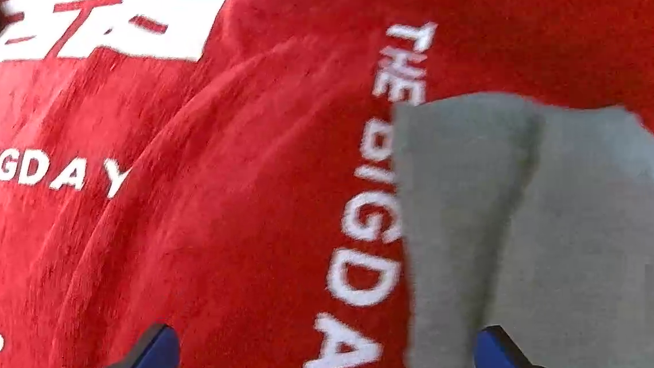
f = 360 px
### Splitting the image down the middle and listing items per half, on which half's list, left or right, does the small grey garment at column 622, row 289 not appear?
left

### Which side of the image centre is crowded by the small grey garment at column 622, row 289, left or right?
right

